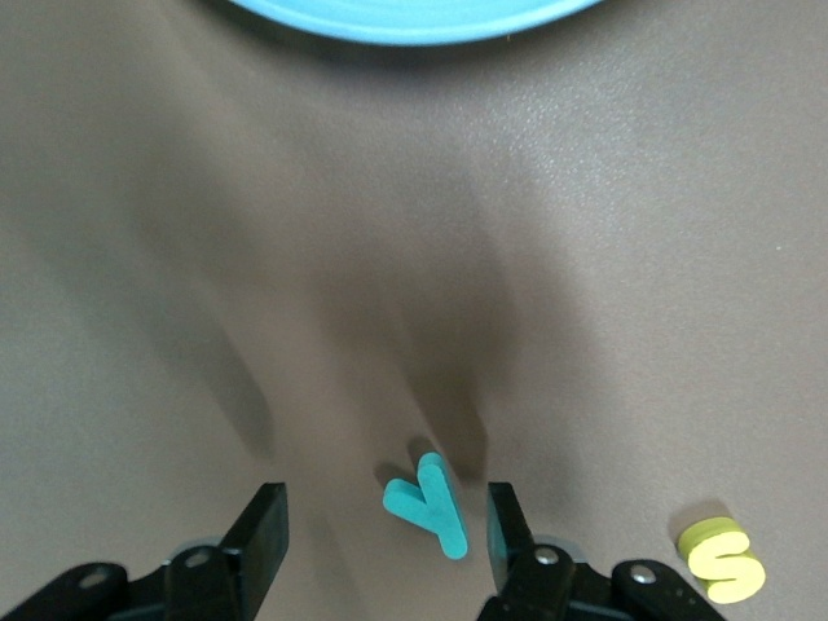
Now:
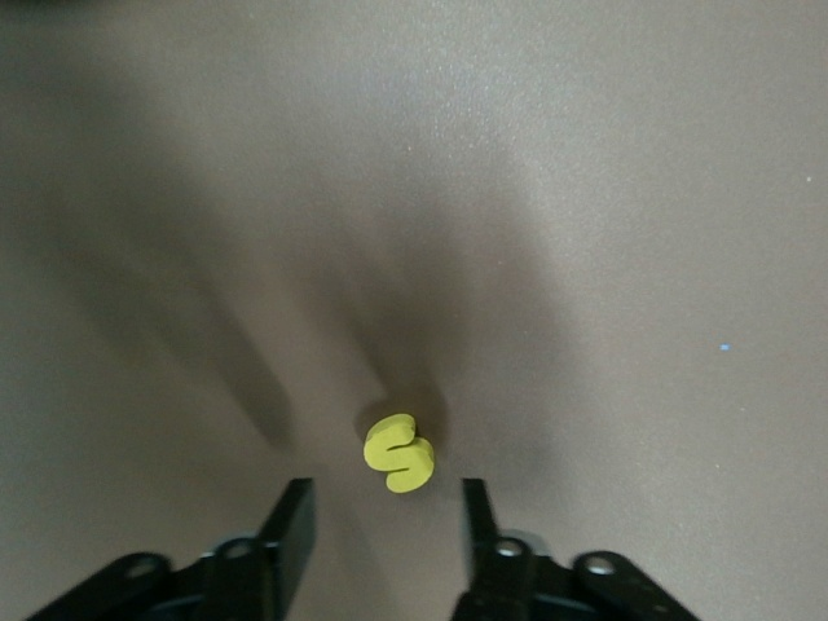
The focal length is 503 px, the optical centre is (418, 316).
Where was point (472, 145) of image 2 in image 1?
out of view
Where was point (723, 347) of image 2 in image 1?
out of view
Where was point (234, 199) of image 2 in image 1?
[583, 290]
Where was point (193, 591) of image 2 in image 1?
on the gripper
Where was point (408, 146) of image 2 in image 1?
[783, 244]
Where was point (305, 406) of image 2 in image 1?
[620, 503]
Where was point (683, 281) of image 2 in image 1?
out of view
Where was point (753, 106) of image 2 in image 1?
out of view
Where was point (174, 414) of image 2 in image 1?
[474, 503]
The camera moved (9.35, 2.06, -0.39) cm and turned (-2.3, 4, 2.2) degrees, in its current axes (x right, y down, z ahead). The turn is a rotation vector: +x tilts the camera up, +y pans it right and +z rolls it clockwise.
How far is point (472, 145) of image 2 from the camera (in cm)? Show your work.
In image 1: out of view, so can't triangulate
Depth ≈ 14.6 cm
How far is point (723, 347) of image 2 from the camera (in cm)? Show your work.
In image 1: out of view, so can't triangulate
Depth ≈ 15.9 cm
